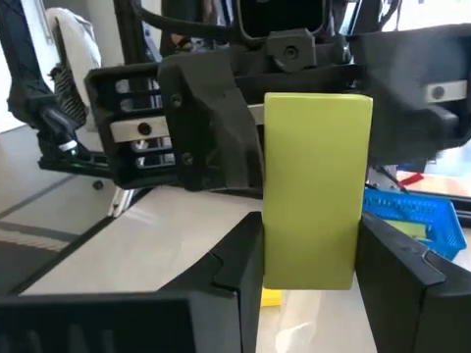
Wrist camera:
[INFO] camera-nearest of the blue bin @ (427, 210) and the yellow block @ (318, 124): the yellow block
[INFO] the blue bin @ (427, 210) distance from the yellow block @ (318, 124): 43 centimetres
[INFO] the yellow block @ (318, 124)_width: 3 centimetres
